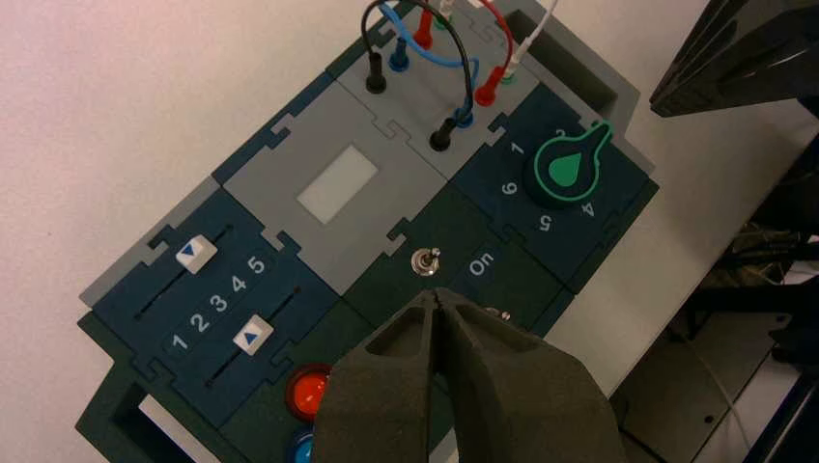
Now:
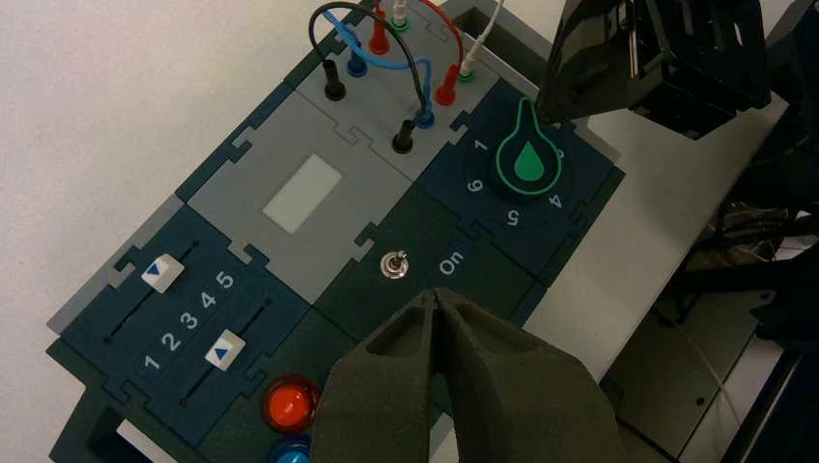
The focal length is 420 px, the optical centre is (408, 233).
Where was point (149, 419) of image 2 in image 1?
[174, 397]
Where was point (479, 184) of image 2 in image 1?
[513, 187]
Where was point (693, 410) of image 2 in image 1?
[701, 427]
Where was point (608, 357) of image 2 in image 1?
[624, 370]
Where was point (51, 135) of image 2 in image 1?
[86, 109]
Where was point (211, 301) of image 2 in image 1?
[242, 285]
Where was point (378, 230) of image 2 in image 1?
[410, 226]
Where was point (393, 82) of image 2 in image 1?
[434, 79]
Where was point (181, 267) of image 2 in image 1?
[214, 249]
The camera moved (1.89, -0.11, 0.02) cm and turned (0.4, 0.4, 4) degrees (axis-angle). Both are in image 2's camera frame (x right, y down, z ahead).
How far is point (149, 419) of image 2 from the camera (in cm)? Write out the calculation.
Same point in image 1: (174, 397)
Lens distortion: small
Without the rotation = (174, 397) rotated by (-0.4, -0.4, -4) degrees = (182, 417)
Parallax in x = 182 - 149 = 33 px
Pixels from centre = 182 - 408 = -226 px
Depth = (focal length * move right - pixels from centre * move ahead) / parallax = (420 * 1.89 - (-226) * 0.02) / 33 = (793.8 - (-4.52)) / 33 = 798.32 / 33 = 24.2 cm
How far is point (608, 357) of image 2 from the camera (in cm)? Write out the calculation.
Same point in image 1: (624, 370)
Lens distortion: small
Without the rotation = (624, 370) rotated by (-0.4, -0.4, -4) degrees = (630, 357)
Parallax in x = 630 - 608 = 22 px
Pixels from centre = 630 - 408 = 222 px
Depth = (focal length * move right - pixels from centre * move ahead) / parallax = (420 * 1.89 - 222 * 0.02) / 22 = (793.8 - 4.44) / 22 = 789.36 / 22 = 35.9 cm
